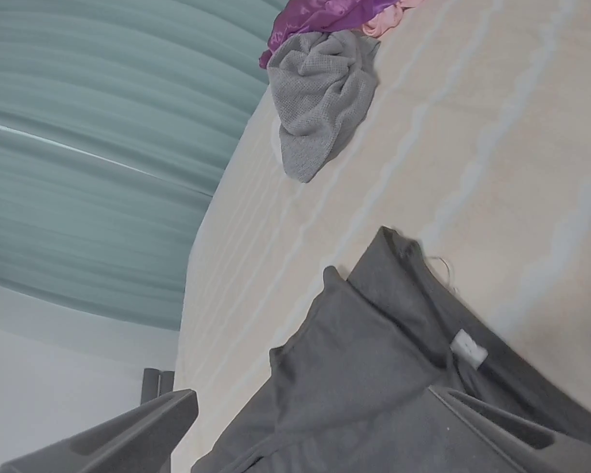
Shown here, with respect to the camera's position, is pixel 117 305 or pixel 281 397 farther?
pixel 117 305

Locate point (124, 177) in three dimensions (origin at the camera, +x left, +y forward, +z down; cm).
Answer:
(110.7, 144.9, -40.6)

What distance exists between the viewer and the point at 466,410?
56mm

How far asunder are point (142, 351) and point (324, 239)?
261.3 centimetres

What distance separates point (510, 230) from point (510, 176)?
35 millimetres

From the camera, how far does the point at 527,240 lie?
0.346ft

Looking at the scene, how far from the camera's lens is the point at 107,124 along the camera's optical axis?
1.222 metres

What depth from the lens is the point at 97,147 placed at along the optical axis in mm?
1282

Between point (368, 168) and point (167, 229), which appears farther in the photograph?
point (167, 229)

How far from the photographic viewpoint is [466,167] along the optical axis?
15.4 centimetres

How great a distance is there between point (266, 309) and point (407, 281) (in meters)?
0.237

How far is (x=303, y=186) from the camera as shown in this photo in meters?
0.365

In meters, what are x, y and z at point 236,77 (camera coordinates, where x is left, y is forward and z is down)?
(0.327, 1.270, -0.885)

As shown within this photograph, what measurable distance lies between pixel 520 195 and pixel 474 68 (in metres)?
0.130

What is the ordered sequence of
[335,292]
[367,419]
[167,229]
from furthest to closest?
[167,229] > [335,292] > [367,419]

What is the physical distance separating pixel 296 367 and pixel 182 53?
61.21 inches

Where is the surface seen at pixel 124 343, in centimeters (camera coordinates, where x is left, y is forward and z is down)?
(168.1, 201.0, 98.7)

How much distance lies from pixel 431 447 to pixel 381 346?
73mm

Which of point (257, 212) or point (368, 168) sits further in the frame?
point (257, 212)

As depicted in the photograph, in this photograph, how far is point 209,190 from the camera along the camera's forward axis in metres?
1.627

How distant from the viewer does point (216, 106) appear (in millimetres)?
1337

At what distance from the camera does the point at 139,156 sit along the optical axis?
4.577 ft

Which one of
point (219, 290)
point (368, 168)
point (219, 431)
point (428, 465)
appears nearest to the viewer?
point (428, 465)
